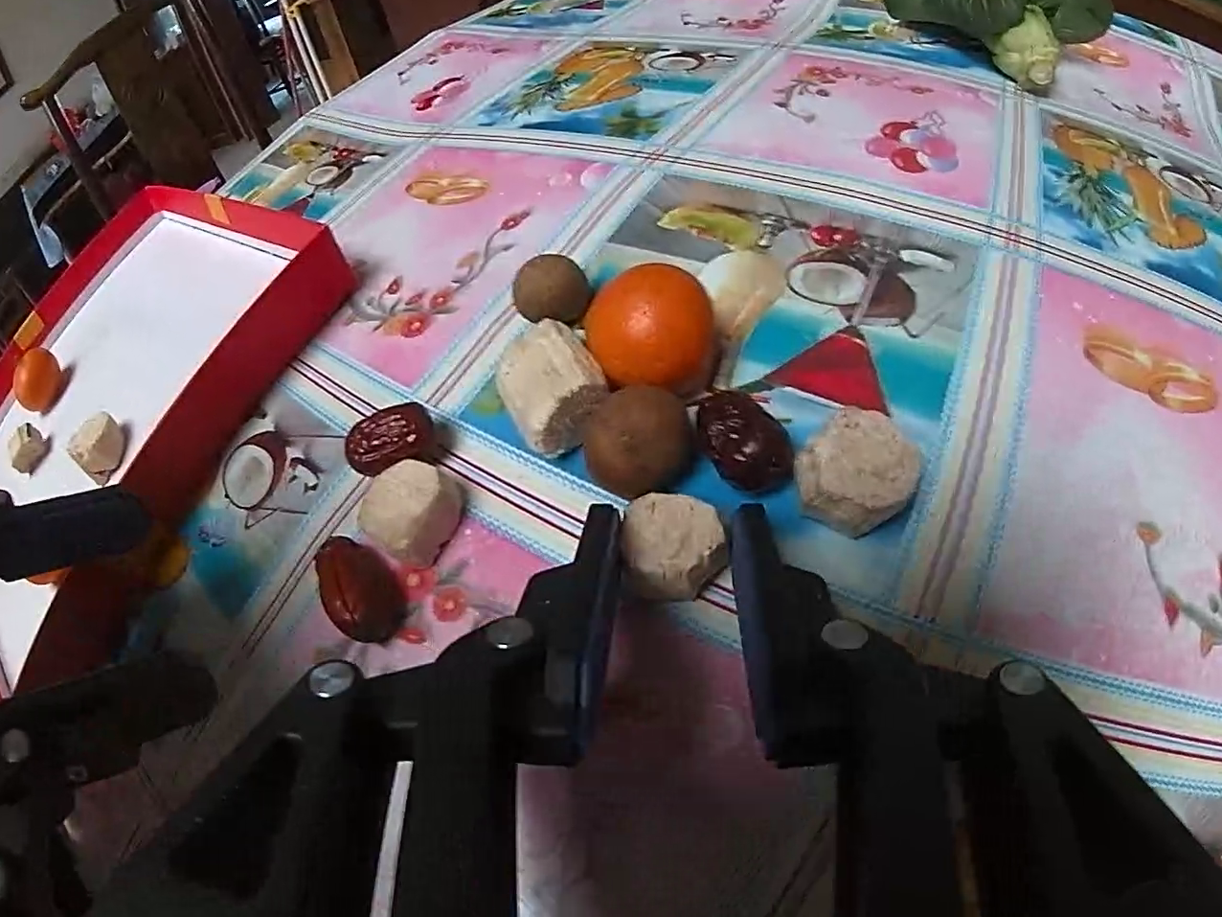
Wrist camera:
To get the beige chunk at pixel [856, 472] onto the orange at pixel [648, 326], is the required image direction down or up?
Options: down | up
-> up
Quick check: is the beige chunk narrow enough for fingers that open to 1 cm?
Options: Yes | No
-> No
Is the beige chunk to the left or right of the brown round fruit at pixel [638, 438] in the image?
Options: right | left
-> right
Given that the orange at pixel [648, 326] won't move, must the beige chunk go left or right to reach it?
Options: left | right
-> left
